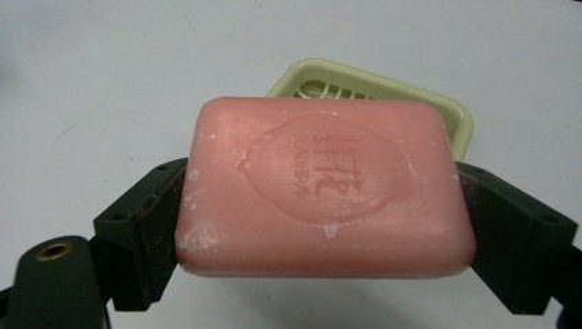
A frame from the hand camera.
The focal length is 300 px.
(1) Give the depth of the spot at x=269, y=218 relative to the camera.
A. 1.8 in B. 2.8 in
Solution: B
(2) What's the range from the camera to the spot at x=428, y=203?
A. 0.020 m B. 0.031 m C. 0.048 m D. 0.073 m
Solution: D
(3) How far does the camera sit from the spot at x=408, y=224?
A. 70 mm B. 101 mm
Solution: A
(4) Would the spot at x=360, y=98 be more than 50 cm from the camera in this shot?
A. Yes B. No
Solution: B
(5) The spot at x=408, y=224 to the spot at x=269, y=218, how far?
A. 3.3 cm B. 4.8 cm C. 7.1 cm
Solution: A
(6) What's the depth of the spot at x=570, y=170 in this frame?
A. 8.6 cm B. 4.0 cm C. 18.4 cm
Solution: C
